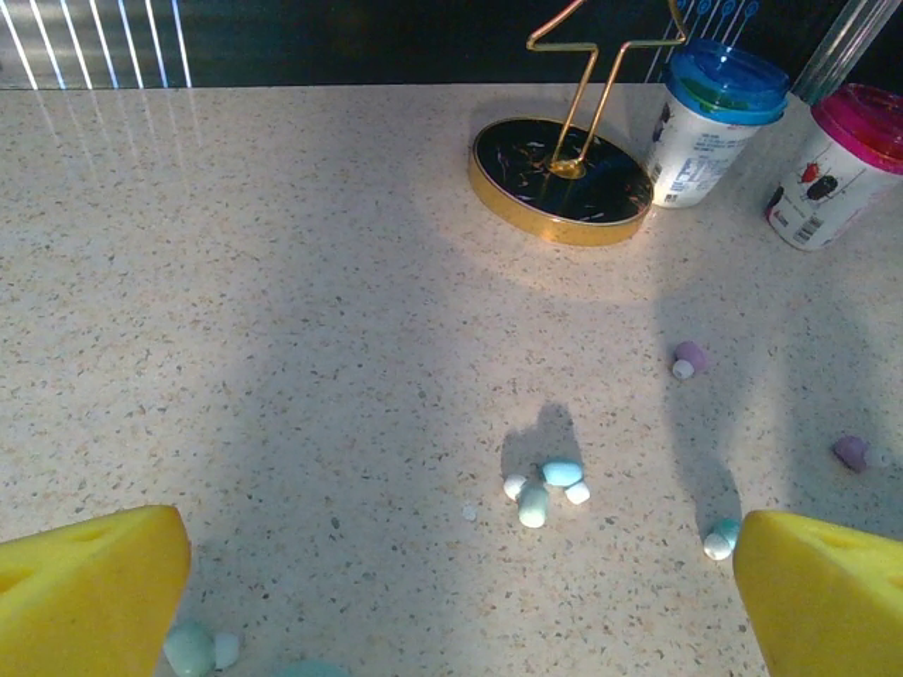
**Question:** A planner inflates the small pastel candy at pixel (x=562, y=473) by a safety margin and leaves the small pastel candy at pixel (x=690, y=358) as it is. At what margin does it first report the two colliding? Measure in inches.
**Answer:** 4.3 inches

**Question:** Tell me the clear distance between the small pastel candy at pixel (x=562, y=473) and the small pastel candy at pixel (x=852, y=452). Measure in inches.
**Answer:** 6.9 inches

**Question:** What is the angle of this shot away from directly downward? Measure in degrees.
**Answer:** 41°

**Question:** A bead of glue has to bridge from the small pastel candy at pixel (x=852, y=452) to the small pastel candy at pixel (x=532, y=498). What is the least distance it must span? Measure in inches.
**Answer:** 7.7 inches

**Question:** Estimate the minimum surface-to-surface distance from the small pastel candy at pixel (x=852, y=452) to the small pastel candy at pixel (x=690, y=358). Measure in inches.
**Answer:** 3.4 inches

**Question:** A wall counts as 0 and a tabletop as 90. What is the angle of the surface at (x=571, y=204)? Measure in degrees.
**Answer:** 89°

